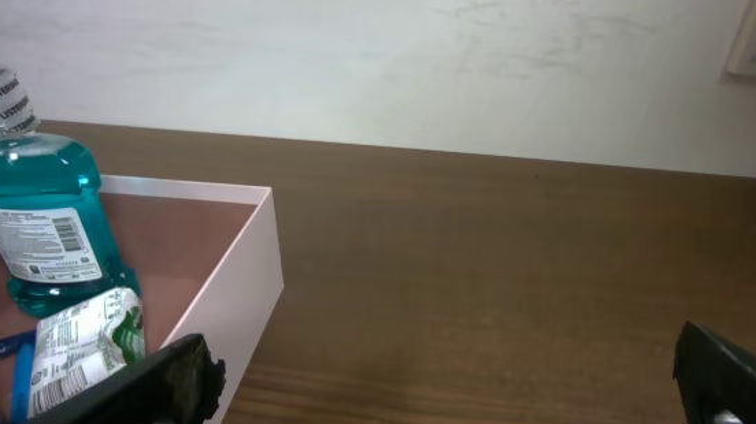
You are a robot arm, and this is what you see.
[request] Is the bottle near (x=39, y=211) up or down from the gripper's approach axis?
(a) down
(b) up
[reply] (a) down
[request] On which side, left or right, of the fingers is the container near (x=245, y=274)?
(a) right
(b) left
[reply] (b) left
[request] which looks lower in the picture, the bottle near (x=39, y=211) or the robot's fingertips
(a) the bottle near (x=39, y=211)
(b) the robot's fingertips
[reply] (b) the robot's fingertips
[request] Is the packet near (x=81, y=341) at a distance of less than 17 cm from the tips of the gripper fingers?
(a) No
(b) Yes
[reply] (a) No
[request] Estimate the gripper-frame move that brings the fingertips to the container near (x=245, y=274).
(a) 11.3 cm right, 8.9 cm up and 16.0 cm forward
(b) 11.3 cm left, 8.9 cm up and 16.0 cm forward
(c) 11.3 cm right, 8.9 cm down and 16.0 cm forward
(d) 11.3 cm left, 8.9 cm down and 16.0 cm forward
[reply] (d) 11.3 cm left, 8.9 cm down and 16.0 cm forward
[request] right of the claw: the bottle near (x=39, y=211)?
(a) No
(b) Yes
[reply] (a) No
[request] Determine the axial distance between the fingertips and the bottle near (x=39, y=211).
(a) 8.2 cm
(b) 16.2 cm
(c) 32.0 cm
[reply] (b) 16.2 cm
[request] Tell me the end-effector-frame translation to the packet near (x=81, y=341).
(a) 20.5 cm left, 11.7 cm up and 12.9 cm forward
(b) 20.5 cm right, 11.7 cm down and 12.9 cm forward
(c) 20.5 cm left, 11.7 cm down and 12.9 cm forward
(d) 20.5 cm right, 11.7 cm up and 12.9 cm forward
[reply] (c) 20.5 cm left, 11.7 cm down and 12.9 cm forward
